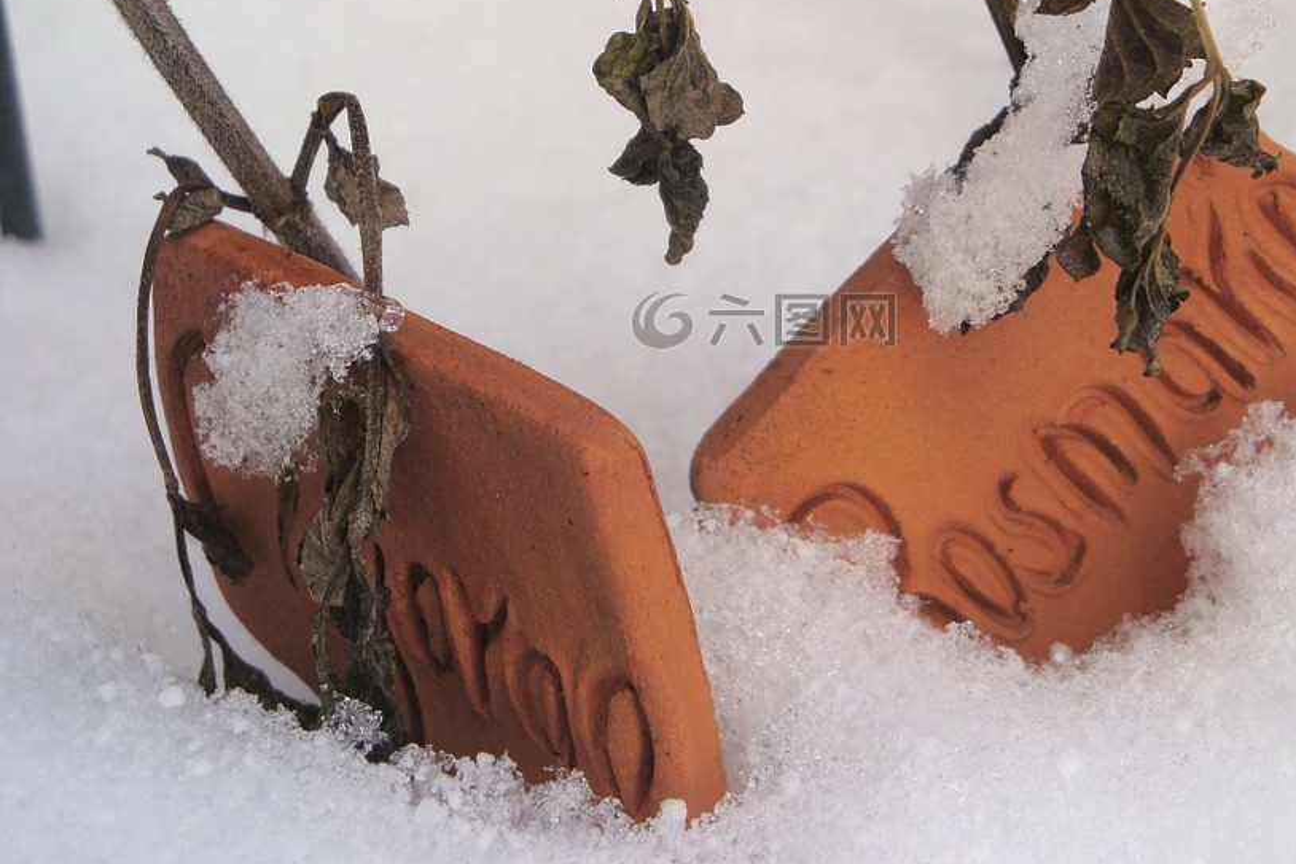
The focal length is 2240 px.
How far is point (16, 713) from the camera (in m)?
0.248
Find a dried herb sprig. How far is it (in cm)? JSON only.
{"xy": [357, 451], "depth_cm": 24.6}
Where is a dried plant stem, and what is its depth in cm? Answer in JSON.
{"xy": [204, 93], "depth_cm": 25.6}
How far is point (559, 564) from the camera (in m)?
0.239
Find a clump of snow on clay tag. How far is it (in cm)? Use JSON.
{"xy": [1048, 116], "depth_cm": 25.5}
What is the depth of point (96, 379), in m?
0.340
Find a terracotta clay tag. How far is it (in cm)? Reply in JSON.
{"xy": [1062, 406], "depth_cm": 27.3}
